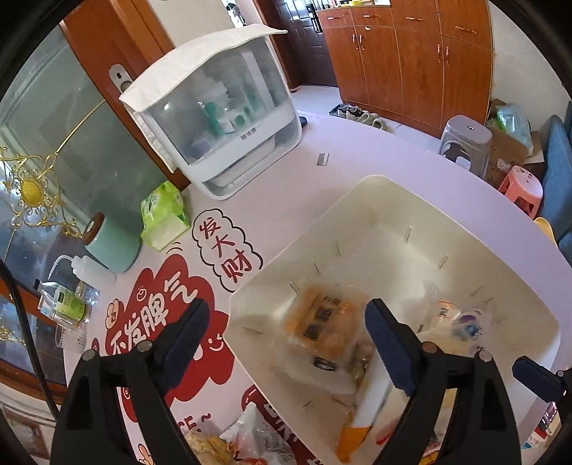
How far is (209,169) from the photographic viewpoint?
34.4 centimetres

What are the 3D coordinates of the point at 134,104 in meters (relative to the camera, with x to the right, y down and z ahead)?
(-0.210, -0.192, 0.207)

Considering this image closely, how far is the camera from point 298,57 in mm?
2151

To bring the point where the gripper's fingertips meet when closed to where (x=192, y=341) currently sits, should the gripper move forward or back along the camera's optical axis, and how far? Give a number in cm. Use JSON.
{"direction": "back", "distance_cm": 4.5}

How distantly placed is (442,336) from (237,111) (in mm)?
433

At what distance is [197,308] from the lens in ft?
0.316

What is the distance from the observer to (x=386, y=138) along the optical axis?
380 mm

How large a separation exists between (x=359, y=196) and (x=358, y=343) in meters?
0.161

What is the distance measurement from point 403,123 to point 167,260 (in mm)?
1918

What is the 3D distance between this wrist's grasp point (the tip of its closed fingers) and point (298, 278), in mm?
127

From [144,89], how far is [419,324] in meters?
0.473

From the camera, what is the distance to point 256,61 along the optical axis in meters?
0.282

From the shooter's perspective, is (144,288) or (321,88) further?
(321,88)

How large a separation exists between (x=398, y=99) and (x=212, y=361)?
1942 mm

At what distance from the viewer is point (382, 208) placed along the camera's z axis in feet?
0.855

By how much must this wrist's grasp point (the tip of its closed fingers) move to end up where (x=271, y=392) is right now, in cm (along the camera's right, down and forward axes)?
(-1.1, 9.4, 2.7)

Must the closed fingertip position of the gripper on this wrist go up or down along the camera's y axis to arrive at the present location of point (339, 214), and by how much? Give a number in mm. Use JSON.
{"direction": "up", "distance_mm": 66}

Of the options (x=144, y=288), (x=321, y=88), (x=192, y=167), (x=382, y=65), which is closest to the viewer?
(x=192, y=167)

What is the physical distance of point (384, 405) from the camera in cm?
14.4

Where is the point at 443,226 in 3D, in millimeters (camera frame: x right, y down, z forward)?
(166, -17, 185)

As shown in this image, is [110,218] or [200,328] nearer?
[200,328]

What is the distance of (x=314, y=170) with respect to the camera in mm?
392

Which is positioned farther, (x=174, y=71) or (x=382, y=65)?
(x=382, y=65)

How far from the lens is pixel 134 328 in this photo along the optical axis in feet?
1.096

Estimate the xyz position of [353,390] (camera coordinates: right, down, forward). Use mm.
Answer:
(69, 148, 176)

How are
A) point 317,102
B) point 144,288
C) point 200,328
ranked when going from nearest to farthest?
1. point 200,328
2. point 144,288
3. point 317,102

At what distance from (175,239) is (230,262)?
0.166m
